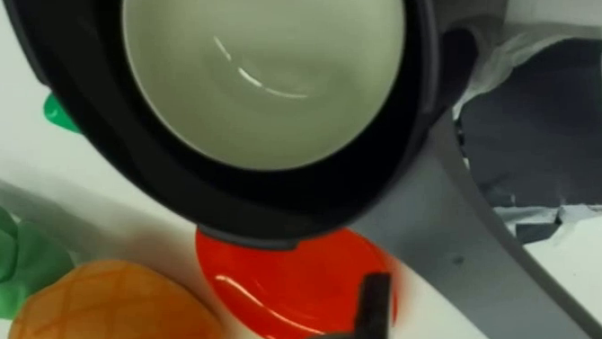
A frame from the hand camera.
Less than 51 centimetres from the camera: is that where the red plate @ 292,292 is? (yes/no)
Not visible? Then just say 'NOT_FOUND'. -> Yes.
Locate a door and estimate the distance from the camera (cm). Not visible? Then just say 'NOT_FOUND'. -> NOT_FOUND
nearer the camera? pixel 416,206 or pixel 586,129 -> Pixel 416,206.
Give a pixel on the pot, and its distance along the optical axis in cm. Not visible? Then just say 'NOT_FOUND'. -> 220,207, 18.3 centimetres
